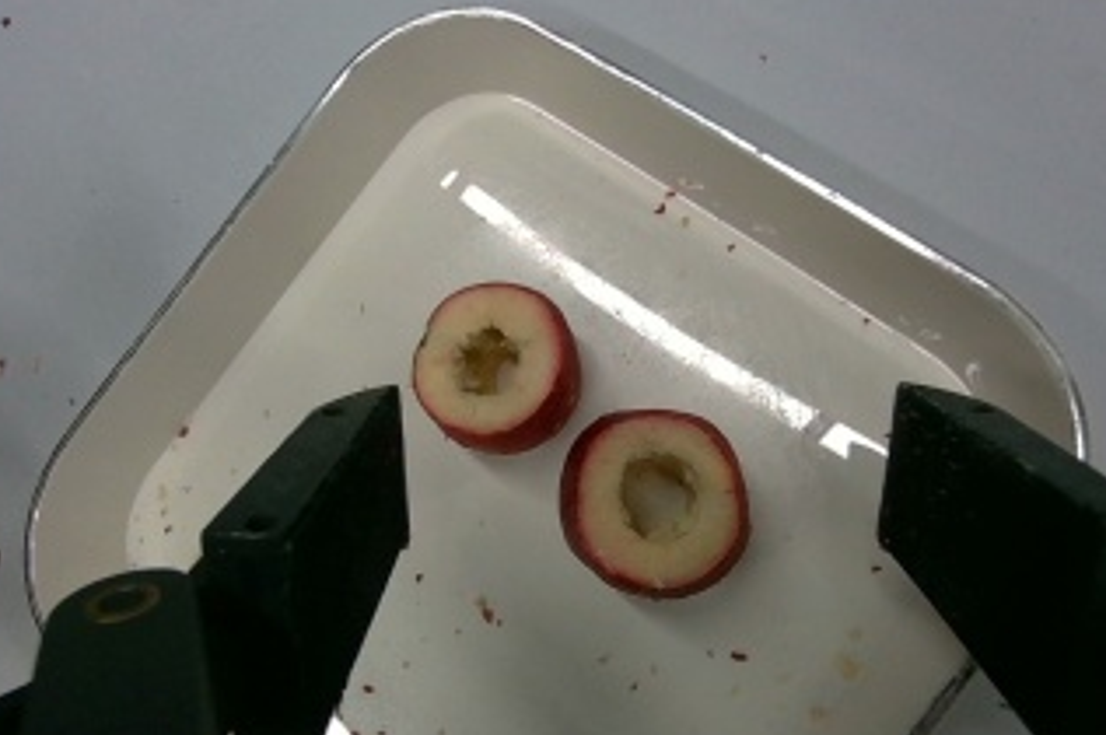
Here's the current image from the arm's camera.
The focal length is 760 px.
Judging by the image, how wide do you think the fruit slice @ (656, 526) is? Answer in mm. 28 mm, roughly.
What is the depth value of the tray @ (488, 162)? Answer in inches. Depth: 6.2 in.
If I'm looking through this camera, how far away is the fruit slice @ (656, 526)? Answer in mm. 117 mm, roughly.
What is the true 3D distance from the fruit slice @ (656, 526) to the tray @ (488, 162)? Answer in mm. 85 mm
